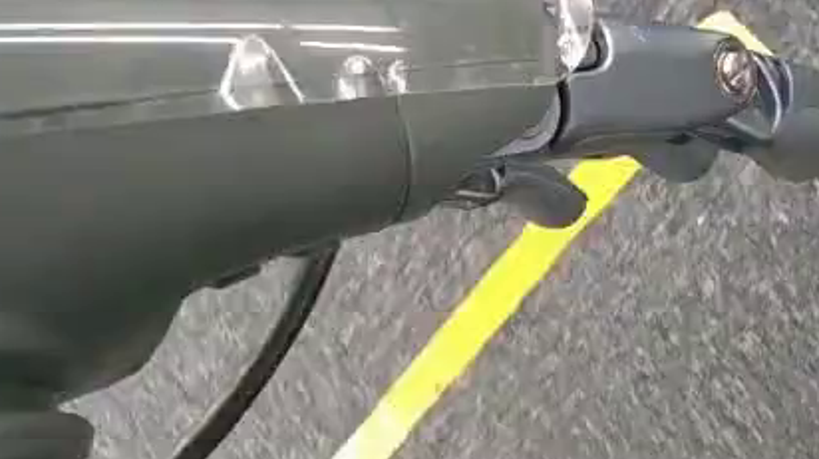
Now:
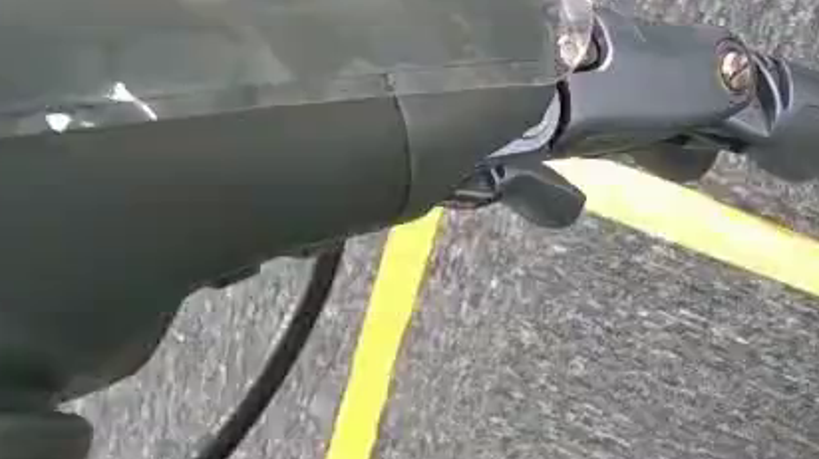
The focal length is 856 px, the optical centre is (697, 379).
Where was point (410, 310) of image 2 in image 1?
[521, 304]
